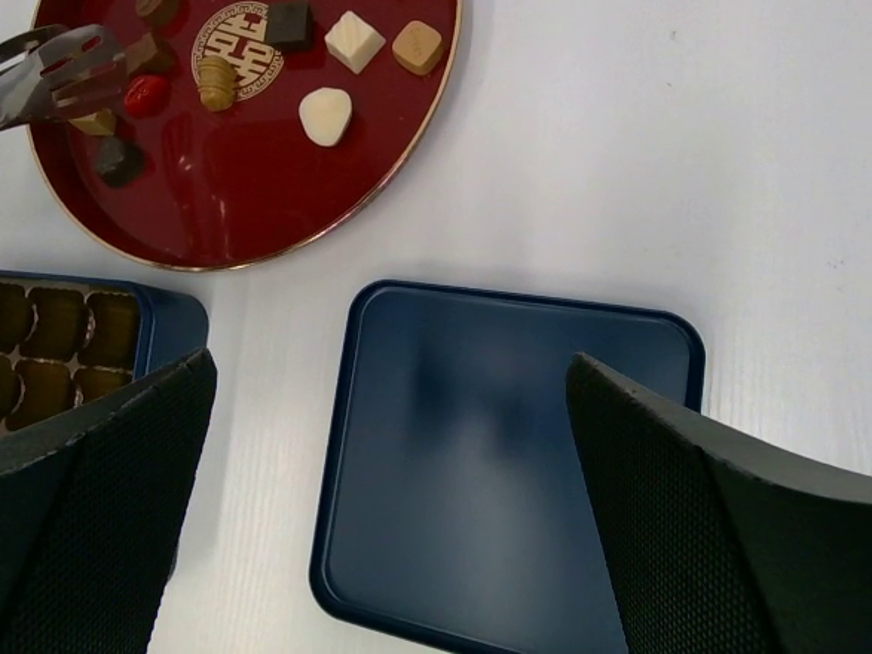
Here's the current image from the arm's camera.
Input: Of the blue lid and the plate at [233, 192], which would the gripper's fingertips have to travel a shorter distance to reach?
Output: the blue lid
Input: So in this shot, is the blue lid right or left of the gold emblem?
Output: right
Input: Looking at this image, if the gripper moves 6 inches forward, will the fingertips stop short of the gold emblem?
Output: yes
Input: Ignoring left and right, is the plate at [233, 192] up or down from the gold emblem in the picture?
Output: down
